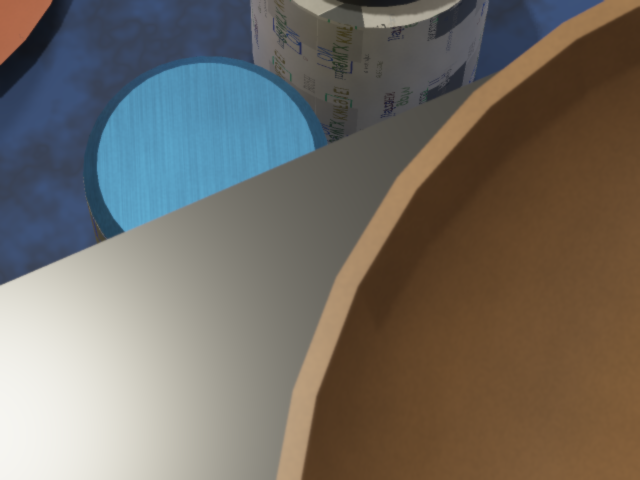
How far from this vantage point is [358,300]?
0.884 feet

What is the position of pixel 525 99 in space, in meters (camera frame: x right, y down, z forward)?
(0.028, -0.019, 0.282)

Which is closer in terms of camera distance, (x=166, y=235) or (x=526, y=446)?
(x=526, y=446)

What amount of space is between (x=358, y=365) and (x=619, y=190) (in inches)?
2.07

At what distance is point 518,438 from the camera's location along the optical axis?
0.298 metres

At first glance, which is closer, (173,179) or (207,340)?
(207,340)

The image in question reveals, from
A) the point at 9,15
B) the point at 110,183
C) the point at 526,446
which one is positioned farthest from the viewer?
the point at 9,15

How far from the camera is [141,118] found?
1.837 ft

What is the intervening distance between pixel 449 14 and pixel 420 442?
0.337 metres

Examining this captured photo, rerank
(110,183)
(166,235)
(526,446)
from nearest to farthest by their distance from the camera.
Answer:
1. (526,446)
2. (166,235)
3. (110,183)

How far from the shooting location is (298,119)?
560 millimetres

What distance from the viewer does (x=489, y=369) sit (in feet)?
0.968

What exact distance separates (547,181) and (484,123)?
2.0 centimetres

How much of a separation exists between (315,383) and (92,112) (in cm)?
44.1

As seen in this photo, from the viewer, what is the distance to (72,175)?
686 mm

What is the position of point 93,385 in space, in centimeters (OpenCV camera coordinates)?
(-3.4, 2.2, 31.4)

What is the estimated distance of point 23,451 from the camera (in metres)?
0.310

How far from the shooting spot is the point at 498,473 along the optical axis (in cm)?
29.6

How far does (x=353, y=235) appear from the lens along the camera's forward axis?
0.323m

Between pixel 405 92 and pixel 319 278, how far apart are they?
331mm

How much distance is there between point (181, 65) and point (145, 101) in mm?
14

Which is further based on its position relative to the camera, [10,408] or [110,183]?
[110,183]

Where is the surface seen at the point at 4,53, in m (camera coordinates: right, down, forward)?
(-0.103, -0.061, 0.682)
